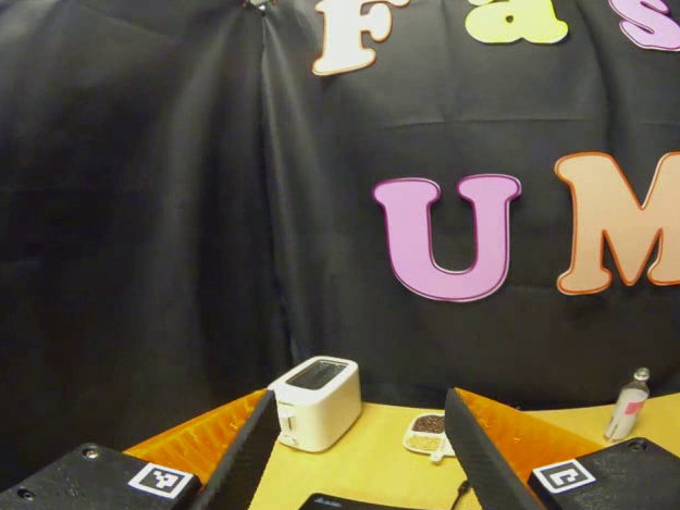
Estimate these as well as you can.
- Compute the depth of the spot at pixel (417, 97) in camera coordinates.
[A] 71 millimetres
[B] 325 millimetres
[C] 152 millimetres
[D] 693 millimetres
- D
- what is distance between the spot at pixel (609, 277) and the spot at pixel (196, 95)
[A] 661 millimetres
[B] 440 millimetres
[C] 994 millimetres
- C
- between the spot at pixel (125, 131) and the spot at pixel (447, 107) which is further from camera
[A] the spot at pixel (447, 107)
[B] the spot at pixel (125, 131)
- A
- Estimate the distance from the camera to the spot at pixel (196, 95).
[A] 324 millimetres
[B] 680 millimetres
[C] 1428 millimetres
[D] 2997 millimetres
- B
